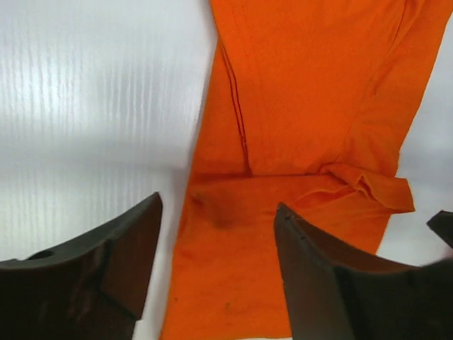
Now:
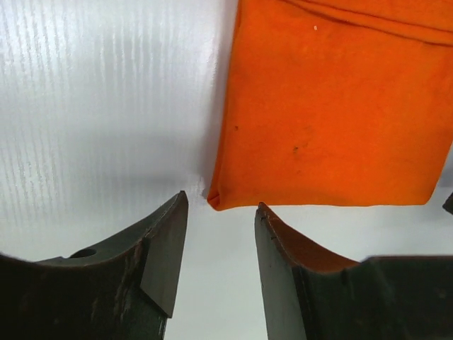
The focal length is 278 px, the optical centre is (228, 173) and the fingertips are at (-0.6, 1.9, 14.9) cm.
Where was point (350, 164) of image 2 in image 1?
[275, 311]
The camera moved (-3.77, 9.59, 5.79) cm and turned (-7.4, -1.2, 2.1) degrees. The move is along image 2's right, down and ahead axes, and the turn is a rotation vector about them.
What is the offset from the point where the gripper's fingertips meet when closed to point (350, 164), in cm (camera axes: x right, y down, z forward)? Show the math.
Same point in image 1: (275, 311)
Lens distortion: small
With the camera's turn undone = (275, 311) rotated by (7.4, 1.2, -2.1) degrees = (283, 267)
Disparity in y = 267 - 164 = 103 px
Pixels from centre = 267 - 173 = 94 px
Depth = (focal length * move down - pixels from centre * move ahead) / disparity = (278 * 9.59 - 94 * 5.79) / 103 = (2666.02 - 544.26) / 103 = 2121.76 / 103 = 20.6 cm
Right of the camera = (x - centre x) * depth / focal length = (350 - 228) * 20.6 / 278 = 9.0 cm
Down from the camera = (y - centre y) * depth / focal length = (164 - 173) * 20.6 / 278 = -0.7 cm
Offset = (right, down, depth) - fingertips = (9.0, -0.7, 20.6) - (-0.6, 1.9, 14.9) = (9.6, -2.6, 5.7) cm
If I closed now, would that point be between the fingertips? no
